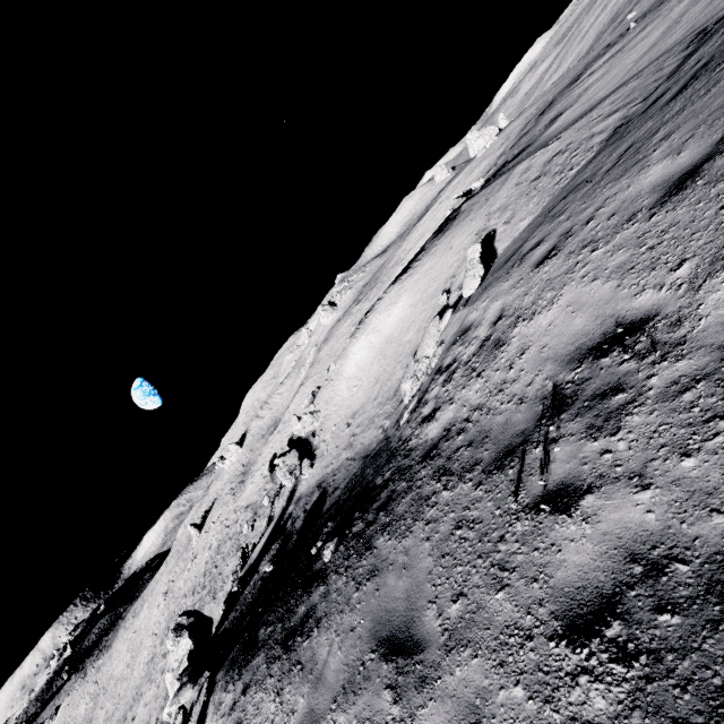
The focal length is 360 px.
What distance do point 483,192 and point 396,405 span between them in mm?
9318

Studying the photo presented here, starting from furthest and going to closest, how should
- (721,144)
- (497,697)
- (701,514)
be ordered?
(721,144)
(497,697)
(701,514)

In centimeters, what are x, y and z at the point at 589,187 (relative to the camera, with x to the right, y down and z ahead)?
(457, -350, 725)

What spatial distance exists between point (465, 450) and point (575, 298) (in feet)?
8.78

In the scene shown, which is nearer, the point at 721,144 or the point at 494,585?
the point at 494,585

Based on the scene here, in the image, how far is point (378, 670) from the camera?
3.95 meters

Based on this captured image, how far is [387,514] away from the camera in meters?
6.41

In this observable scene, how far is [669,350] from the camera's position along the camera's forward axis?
338 cm

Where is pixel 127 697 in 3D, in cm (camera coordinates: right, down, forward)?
(-2760, 3944, 4256)

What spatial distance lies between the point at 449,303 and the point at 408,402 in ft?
13.0

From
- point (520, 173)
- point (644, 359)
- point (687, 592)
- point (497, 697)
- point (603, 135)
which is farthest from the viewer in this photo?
point (520, 173)

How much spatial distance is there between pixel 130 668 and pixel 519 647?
223 ft

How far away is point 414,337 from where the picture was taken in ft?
43.5

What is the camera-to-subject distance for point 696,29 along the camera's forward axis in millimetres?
9461

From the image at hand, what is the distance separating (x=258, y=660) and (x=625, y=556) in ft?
24.0

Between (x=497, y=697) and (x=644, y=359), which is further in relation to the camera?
(x=644, y=359)

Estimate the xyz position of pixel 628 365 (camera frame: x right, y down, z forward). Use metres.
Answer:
(2.72, 0.04, 3.70)

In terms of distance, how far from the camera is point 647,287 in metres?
3.98

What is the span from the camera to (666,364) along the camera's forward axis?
10.8ft

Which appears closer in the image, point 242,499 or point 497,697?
point 497,697

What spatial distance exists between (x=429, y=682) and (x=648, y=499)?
2494 millimetres

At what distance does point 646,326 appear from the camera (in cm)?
375

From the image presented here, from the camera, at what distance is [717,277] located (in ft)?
10.8
